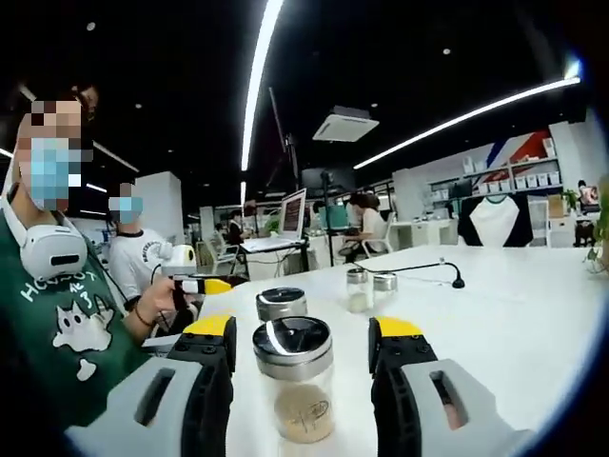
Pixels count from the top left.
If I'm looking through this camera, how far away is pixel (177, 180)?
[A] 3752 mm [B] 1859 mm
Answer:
[A]
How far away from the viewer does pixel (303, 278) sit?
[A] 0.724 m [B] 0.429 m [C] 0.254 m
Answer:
[A]
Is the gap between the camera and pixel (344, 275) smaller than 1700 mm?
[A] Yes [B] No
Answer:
[A]
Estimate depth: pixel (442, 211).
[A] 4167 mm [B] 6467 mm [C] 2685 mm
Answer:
[A]
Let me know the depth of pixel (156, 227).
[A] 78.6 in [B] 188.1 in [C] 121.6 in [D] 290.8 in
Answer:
[C]
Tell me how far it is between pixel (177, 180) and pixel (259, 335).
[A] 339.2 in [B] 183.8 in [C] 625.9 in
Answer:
[B]
